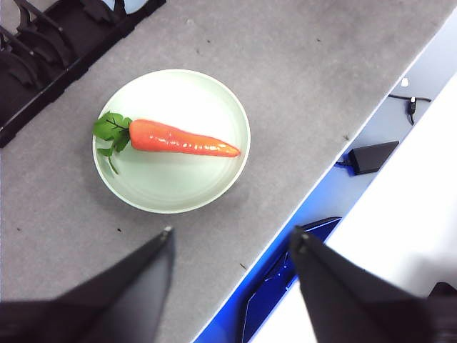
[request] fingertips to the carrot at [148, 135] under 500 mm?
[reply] Yes.
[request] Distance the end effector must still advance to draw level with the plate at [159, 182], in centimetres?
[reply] 27 cm more.
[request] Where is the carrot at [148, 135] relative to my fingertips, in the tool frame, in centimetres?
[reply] The gripper should go 11 cm to the left, 3 cm down and 28 cm forward.
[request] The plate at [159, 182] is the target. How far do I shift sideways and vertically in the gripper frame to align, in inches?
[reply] The alignment correction needed for the plate at [159, 182] in the gripper's frame is 4 in to the left and 3 in down.
